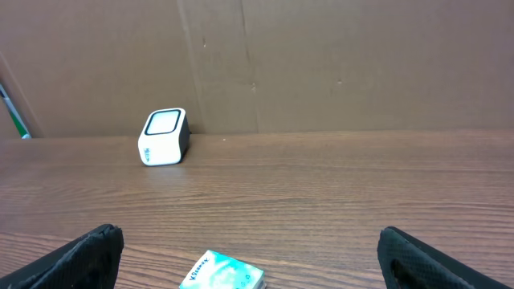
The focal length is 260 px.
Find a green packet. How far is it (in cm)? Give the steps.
Pixel: (218, 272)
Opposite edges: (191, 269), (261, 269)
Apparent size = 261 - 191 = 70 px
Real size ≈ 7.5 cm
Distance = focal length * real size / apparent size = 260 * 7.5 / 70 = 27.9 cm
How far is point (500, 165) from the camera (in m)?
0.41
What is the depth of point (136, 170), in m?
0.55
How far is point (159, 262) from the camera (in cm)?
32.4
